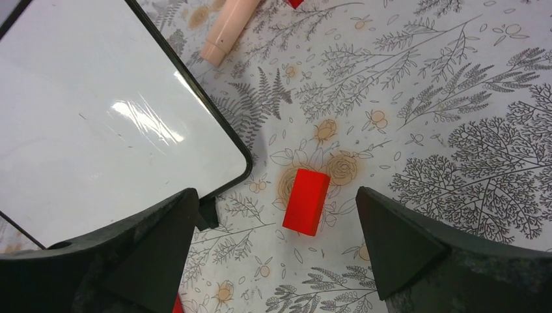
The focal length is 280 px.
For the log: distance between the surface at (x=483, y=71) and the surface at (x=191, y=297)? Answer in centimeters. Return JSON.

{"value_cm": 31.4}

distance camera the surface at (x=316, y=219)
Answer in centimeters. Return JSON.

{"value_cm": 22.5}

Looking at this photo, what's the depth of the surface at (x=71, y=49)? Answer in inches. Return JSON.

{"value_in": 8.7}

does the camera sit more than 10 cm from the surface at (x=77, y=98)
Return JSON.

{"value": true}

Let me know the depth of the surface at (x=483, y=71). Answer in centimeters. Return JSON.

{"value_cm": 19.8}

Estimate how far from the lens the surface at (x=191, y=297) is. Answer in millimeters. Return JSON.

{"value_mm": 275}

